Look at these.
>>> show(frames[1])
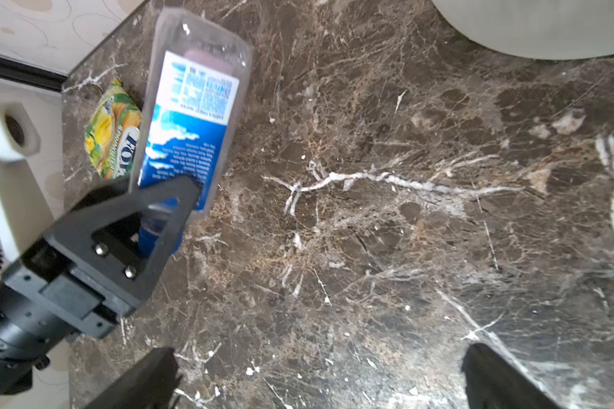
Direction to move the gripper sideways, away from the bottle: right.
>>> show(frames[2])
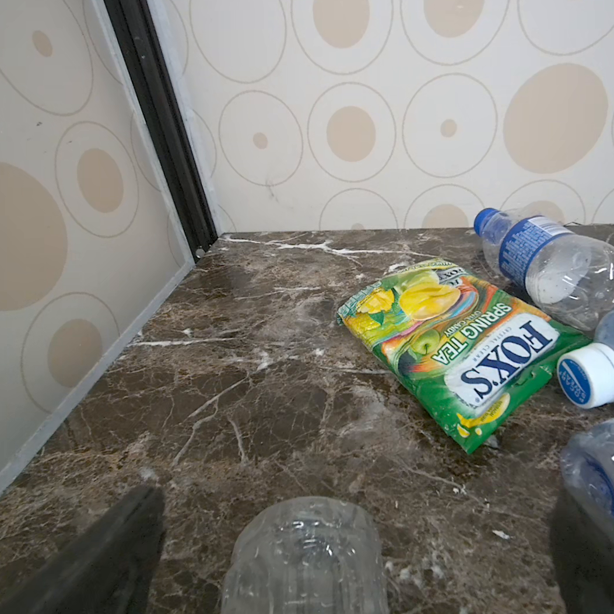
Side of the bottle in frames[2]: right.
